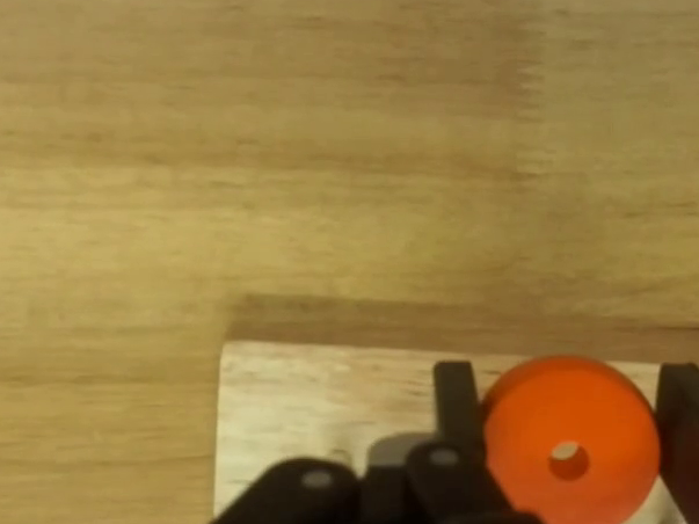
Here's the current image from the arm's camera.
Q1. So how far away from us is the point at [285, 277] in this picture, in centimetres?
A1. 19.6 centimetres

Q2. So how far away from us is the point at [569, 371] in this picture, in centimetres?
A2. 16.0 centimetres

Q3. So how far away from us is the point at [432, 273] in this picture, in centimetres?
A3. 19.8 centimetres

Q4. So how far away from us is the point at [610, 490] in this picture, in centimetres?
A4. 15.8 centimetres

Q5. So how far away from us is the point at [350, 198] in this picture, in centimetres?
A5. 19.6 centimetres

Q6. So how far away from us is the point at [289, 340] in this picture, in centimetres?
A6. 19.7 centimetres

